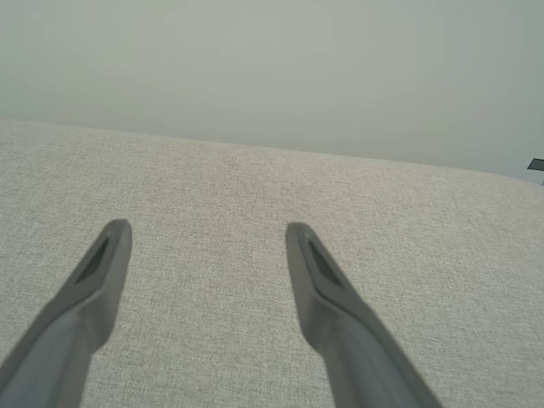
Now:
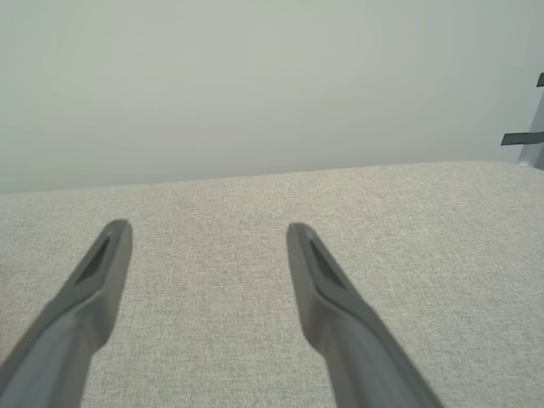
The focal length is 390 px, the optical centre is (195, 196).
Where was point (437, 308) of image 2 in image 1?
[457, 293]
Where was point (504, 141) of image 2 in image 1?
[531, 165]
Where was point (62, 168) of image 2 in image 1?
[100, 111]
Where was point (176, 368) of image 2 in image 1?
[218, 299]
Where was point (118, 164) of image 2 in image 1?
[156, 117]
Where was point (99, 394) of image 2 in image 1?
[149, 308]
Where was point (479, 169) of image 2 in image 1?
[509, 183]
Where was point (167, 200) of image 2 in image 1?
[212, 156]
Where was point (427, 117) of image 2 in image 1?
[464, 127]
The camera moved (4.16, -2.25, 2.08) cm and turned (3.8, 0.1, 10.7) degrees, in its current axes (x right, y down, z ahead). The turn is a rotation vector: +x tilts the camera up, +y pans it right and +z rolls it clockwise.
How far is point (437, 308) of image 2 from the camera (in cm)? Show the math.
Match in image 1: (457, 293)
Lens distortion: small
Corrected for the turn = (457, 293) rotated by (-3.8, -0.1, -10.7) degrees = (476, 269)
Parallax in x = 476 − 437 = 39 px
Pixels from centre = 476 − 195 = 281 px
Depth = (focal length × move right − pixels from centre × move ahead) / parallax = (390 × 4.16 − 281 × 2.08) / 39 = (1622.4 − 584.48) / 39 = 1037.92 / 39 = 26.6 cm
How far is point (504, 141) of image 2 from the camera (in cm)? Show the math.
Match in image 1: (531, 165)
Lens distortion: too large to triangulate
Depth ≈ 59.8 cm
